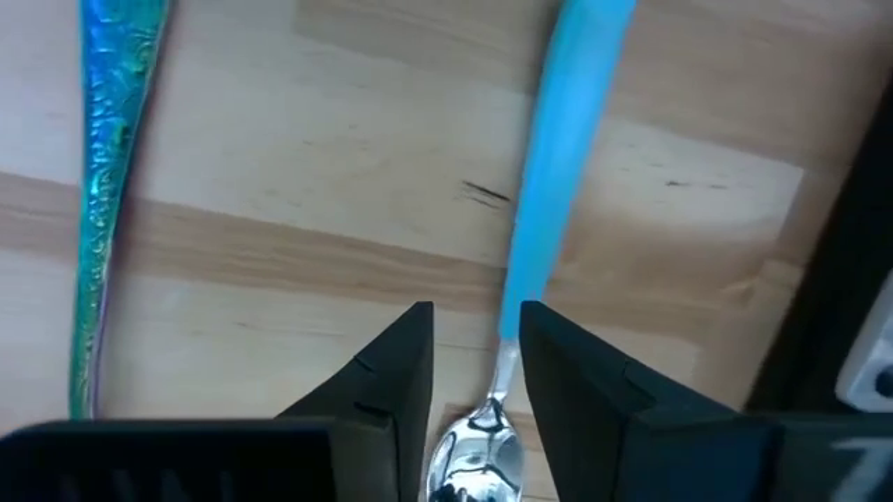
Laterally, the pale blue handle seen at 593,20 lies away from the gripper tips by 0.022 metres to the right.
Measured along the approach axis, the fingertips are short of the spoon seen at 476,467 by 0.007 metres.
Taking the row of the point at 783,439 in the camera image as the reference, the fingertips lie above it.
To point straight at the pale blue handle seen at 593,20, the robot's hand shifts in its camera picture up.
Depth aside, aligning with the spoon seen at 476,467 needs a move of 0.002 metres to the left and 0.051 metres down.
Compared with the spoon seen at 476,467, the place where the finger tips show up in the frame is higher.
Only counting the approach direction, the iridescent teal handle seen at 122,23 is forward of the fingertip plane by 0.012 metres.
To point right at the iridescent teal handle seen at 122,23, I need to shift 0.080 metres to the left and 0.067 metres up.
